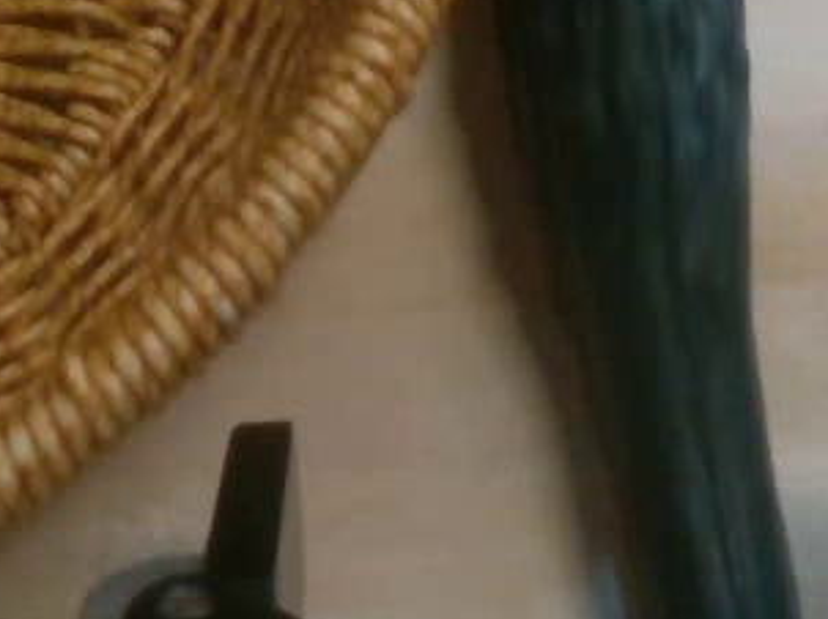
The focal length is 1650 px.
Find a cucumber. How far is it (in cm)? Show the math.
Position in the image: (653, 154)
Edges: (516, 131), (746, 113)
Apparent size = sqrt((746 - 516)^2 + (131 - 113)^2) = 231 px
Real size ≈ 3.1 cm
Distance from the camera = focal length * real size / apparent size = 1650 * 3.1 / 231 = 22.1 cm
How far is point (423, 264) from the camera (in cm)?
23.7
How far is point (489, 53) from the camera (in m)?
0.25
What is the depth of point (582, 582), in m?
0.23
